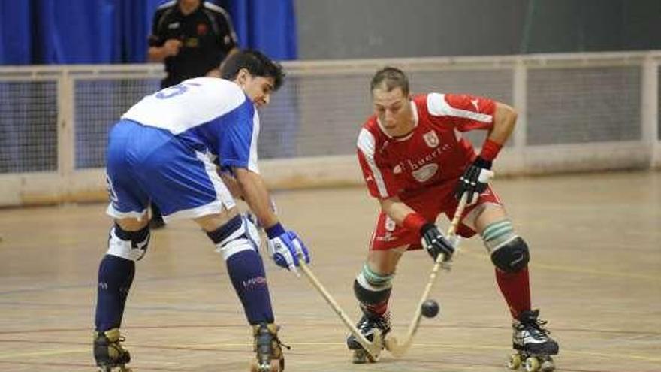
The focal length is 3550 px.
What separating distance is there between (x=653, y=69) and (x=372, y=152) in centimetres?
2372

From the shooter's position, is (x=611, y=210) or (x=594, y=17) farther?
(x=594, y=17)

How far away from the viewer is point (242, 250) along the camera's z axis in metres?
15.6

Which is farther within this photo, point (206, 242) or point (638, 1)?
point (638, 1)

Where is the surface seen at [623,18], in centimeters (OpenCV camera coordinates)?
(359, -205, 4347)

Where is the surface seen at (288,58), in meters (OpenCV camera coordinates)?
(-0.45, -1.35, 37.44)

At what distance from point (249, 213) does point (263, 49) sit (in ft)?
67.9

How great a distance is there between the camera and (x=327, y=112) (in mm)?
36094

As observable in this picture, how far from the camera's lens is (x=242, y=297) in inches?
613

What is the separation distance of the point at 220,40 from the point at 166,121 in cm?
1488

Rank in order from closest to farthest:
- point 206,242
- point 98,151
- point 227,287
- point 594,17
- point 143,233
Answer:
point 143,233, point 227,287, point 206,242, point 98,151, point 594,17

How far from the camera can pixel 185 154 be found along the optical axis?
1549cm

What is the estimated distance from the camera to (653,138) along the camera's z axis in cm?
4072

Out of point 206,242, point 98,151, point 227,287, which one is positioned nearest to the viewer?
point 227,287

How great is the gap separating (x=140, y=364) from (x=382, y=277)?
138 cm

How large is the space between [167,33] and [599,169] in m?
10.6

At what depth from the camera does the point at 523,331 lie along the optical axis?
650 inches

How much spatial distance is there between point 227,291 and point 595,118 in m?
17.7

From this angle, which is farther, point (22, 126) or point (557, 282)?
point (22, 126)

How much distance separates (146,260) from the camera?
1017 inches

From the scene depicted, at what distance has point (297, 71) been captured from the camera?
117ft

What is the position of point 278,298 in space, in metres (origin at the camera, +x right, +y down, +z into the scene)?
(-0.32, 0.69, 21.81)

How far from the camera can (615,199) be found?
34.0 meters
